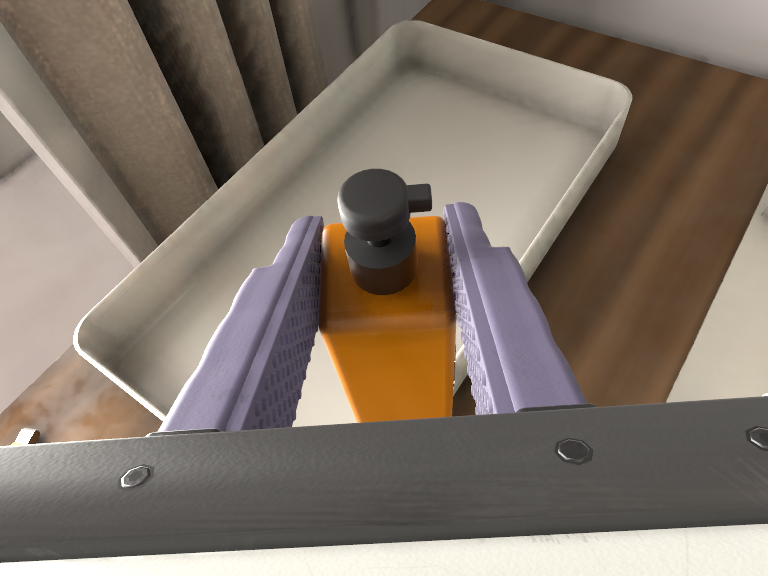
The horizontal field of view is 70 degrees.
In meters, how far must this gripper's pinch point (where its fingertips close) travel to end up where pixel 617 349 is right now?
0.31

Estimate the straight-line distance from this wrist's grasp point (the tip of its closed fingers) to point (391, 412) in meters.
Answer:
0.08

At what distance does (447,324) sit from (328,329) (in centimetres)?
3.7

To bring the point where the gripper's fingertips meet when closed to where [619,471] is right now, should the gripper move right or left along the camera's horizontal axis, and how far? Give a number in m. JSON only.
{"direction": "right", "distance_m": 0.028}

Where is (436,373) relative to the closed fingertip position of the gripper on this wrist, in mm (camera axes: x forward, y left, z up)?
(-8, -18, -50)

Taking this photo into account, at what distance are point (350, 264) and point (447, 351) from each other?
4.6cm

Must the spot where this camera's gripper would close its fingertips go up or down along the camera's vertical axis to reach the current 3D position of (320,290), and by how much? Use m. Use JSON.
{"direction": "down", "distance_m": 0.019}

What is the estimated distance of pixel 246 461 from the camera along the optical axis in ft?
0.25

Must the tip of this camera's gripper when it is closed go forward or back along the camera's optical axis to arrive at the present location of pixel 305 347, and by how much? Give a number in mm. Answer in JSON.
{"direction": "back", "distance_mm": 53}

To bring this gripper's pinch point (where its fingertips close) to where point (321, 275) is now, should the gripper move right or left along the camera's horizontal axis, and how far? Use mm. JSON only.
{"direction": "left", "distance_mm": 22}

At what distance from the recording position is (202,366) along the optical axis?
11.8cm

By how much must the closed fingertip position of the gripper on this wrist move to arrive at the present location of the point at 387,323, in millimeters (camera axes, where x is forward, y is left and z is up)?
(-38, 0, -29)

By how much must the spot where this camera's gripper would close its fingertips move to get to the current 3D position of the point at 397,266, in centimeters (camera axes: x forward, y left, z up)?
(-4.5, -0.3, -1.2)

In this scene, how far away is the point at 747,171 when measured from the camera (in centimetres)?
52.3

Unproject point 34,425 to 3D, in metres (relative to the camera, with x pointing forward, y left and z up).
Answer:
(0.454, 0.290, -0.114)

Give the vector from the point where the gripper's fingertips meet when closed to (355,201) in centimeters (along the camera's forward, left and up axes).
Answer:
(-6.0, 0.9, 0.5)

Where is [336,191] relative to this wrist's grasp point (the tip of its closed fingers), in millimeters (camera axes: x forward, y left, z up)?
(349, 49, 80)

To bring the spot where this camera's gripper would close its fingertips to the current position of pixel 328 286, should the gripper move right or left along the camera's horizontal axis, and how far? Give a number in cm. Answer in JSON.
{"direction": "left", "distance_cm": 1.9}

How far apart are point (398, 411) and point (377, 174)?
0.381ft

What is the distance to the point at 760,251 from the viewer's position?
1.543 feet
